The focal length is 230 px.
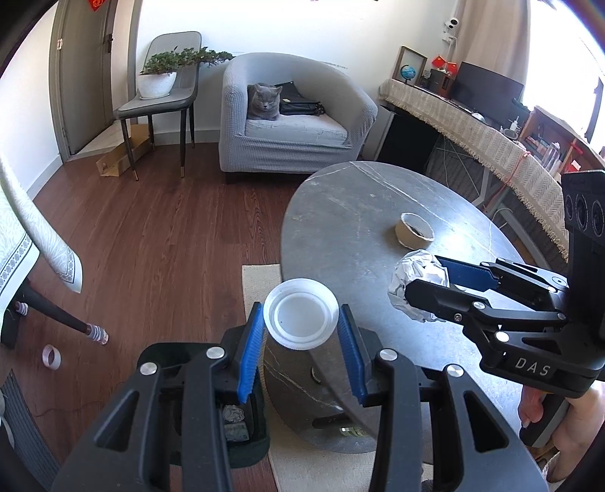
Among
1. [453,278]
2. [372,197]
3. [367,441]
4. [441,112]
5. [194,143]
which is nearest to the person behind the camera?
[453,278]

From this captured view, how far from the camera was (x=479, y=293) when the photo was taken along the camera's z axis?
19.7cm

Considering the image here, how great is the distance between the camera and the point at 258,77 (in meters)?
1.021

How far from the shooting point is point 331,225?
244 mm

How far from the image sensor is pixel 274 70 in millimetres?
1045

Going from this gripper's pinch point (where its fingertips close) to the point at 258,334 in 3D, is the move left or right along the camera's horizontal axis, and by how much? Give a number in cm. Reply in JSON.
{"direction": "left", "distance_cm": 1.9}

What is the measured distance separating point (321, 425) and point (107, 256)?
0.946 meters

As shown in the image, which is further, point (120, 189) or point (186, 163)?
point (186, 163)

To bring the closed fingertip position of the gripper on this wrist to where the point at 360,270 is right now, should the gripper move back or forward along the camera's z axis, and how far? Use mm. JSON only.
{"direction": "forward", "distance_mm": 80}

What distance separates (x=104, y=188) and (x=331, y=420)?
58.90 inches

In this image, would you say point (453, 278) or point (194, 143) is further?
point (194, 143)

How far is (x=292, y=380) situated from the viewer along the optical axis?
1.550 ft

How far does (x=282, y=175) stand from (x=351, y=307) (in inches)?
47.31

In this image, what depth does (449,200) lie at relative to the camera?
375 mm

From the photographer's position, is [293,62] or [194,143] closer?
[293,62]

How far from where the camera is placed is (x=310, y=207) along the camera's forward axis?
0.259 meters

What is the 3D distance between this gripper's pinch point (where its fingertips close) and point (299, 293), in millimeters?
10

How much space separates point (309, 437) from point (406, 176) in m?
0.572

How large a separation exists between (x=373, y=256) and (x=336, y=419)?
267 mm

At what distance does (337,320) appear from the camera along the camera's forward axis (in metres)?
0.125

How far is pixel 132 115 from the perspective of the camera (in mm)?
759

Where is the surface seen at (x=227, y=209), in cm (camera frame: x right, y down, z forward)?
(-32.8, -18.4, 100.5)

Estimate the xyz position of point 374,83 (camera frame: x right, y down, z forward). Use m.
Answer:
(0.534, -1.207, 1.292)

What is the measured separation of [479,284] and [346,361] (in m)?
0.121

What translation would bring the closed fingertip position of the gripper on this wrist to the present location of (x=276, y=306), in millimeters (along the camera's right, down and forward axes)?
(-13, -4, -6)

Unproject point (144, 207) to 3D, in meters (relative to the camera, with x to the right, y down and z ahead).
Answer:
(-0.746, -0.207, 0.917)

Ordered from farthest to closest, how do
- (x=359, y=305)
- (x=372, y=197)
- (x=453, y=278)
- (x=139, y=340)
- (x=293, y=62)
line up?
(x=293, y=62)
(x=139, y=340)
(x=372, y=197)
(x=359, y=305)
(x=453, y=278)
